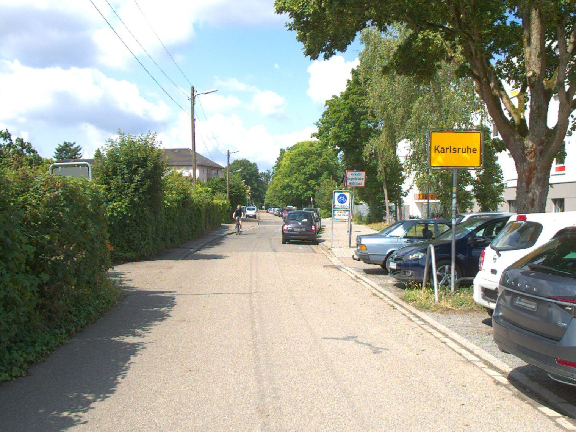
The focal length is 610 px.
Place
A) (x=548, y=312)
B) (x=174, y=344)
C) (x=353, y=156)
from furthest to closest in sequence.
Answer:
1. (x=353, y=156)
2. (x=174, y=344)
3. (x=548, y=312)

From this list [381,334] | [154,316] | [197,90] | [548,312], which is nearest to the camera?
[548,312]

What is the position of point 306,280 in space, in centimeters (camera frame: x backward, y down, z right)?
(-1406, 141, 41)

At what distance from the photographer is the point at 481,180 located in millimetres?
26384

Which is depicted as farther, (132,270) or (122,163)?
(122,163)

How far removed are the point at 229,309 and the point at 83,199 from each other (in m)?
2.86

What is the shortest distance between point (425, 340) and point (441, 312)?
2.24m

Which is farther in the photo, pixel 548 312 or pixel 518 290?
pixel 518 290

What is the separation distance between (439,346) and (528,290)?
7.84 ft

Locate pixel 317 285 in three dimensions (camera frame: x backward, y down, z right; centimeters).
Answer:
(-1309, 141, 64)

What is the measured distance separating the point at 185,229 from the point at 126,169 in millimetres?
10177

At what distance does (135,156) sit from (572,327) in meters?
14.9

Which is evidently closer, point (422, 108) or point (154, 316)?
point (154, 316)

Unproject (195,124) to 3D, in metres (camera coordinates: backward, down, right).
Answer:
(-31.93, -4.55, -4.86)

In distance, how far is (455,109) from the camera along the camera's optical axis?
76.5 ft

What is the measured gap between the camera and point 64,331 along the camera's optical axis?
7.06m

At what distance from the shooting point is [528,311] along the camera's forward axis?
507 centimetres

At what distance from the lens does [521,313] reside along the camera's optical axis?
5143mm

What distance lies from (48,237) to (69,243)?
961 millimetres

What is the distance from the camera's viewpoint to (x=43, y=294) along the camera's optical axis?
681 cm

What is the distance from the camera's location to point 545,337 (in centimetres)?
478

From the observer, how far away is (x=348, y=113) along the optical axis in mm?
47574

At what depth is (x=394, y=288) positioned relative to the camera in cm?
1270
